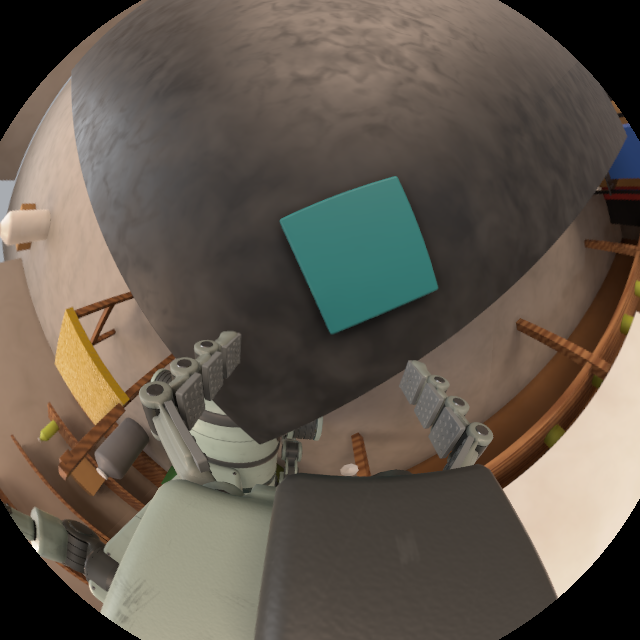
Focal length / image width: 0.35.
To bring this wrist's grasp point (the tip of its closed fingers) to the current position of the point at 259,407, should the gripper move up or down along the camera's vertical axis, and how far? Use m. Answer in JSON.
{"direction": "down", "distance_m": 0.052}

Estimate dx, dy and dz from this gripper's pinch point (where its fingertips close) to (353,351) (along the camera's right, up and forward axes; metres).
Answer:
(0.023, 0.004, 0.025)

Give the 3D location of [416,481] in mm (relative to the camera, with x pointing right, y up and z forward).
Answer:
(12, -20, 20)

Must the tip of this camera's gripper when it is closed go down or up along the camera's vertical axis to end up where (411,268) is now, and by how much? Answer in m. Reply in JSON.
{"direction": "up", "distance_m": 0.064}

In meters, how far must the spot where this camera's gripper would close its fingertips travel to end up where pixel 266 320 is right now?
0.055

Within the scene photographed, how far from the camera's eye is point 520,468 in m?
0.545

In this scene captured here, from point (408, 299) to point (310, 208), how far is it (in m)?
0.090

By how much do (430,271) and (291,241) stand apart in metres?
0.097

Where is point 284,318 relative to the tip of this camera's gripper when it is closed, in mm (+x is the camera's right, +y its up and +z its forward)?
(-30, 30, 17)

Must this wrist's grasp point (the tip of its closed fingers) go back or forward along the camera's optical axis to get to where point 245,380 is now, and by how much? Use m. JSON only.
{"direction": "forward", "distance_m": 0.033}

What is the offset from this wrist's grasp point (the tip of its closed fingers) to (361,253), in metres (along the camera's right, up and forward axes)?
(0.024, 0.072, -0.011)

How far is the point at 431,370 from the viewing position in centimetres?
102.7

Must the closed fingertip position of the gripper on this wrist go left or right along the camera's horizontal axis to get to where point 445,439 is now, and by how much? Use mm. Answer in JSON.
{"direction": "right", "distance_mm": 59}

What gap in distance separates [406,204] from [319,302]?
90mm

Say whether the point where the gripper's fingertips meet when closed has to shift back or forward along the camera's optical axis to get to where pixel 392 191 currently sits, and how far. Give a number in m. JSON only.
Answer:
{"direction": "back", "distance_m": 0.023}

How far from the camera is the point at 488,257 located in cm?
14.7

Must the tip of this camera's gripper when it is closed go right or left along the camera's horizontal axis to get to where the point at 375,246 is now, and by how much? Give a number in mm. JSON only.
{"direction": "right", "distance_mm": 33}

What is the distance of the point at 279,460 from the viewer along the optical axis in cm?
122.7

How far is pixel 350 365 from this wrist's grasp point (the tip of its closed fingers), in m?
0.036

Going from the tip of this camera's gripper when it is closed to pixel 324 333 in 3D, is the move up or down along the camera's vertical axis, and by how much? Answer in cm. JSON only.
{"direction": "up", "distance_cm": 1.9}
